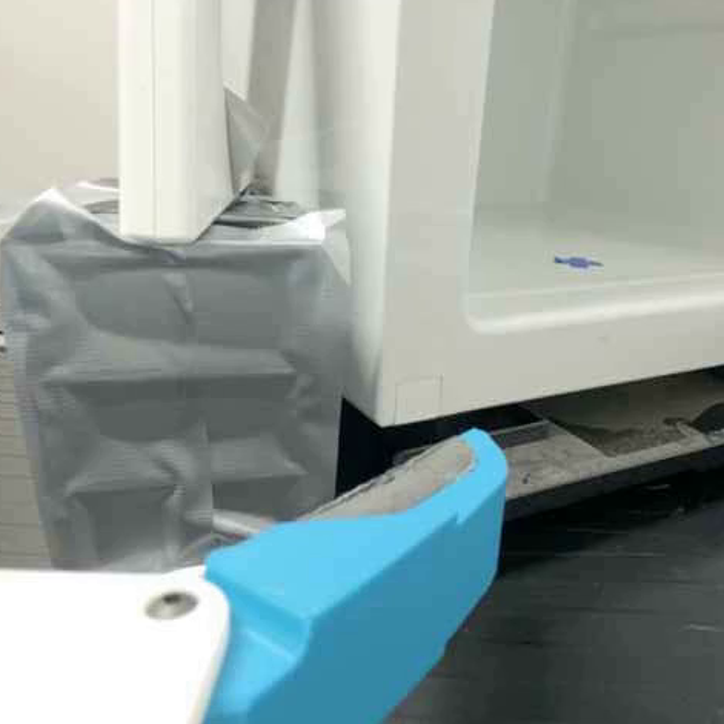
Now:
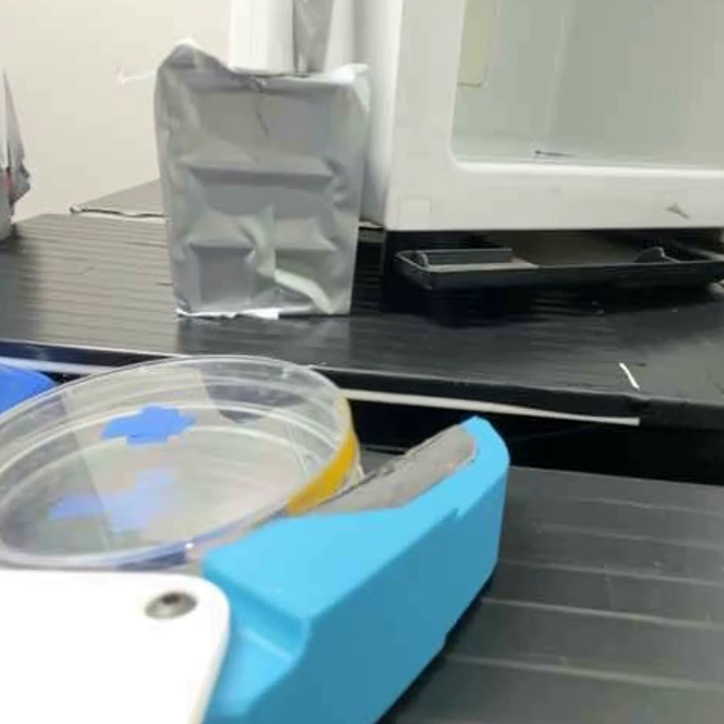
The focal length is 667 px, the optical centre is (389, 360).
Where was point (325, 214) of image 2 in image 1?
[286, 427]
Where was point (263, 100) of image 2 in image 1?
[182, 277]
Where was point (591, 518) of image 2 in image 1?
out of view
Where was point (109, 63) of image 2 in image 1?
[22, 126]
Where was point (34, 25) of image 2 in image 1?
out of view
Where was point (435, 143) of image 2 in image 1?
[444, 302]
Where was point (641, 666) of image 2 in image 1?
out of view
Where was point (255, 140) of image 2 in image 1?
[172, 335]
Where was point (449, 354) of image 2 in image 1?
[498, 664]
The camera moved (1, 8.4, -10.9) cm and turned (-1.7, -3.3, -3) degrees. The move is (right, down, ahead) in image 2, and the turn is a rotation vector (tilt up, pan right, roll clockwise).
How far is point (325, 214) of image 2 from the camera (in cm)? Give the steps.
In image 1: (286, 427)
Lens distortion: small
Corrected for the turn = (286, 427) rotated by (1.7, 3.3, 3) degrees = (322, 402)
Shift in y = 402 - 214 = 188 px
Pixels from centre = 402 - 360 = 42 px
Depth = (focal length * move down - pixels from centre * move ahead) / shift = (667 * 8.4 - 42 * (-10.9)) / 188 = (5602.8 - (-457.8)) / 188 = 6060.6 / 188 = 32.2 cm
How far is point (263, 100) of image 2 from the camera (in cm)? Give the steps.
In image 1: (182, 277)
Lens distortion: small
Corrected for the turn = (182, 277) rotated by (1.7, 3.3, 3) degrees = (228, 249)
Shift in y = 249 - 100 = 149 px
Pixels from centre = 249 - 360 = -111 px
Depth = (focal length * move down - pixels from centre * move ahead) / shift = (667 * 8.4 - (-111) * (-10.9)) / 149 = (5602.8 - 1209.9) / 149 = 4392.9 / 149 = 29.5 cm
